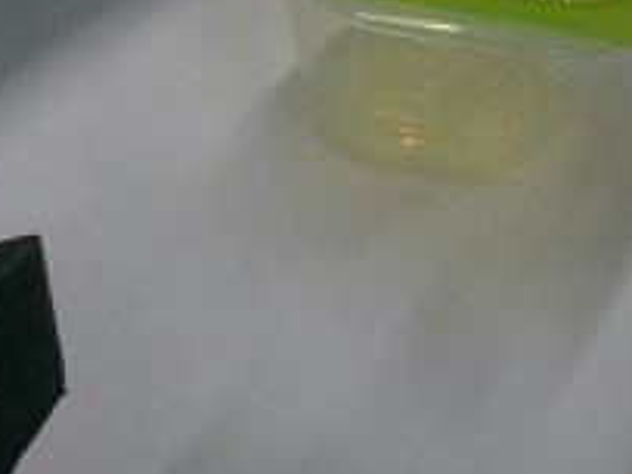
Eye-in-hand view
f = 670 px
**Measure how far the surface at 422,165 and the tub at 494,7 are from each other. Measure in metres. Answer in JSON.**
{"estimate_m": 0.064}

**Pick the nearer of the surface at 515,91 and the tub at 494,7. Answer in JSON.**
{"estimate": "tub at 494,7"}

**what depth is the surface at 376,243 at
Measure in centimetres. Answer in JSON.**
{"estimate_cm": 16.8}

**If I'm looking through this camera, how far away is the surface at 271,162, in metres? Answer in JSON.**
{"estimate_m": 0.182}

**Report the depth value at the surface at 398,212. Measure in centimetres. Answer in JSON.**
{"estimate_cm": 17.4}

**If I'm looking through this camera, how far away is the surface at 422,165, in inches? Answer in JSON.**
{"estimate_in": 7.2}

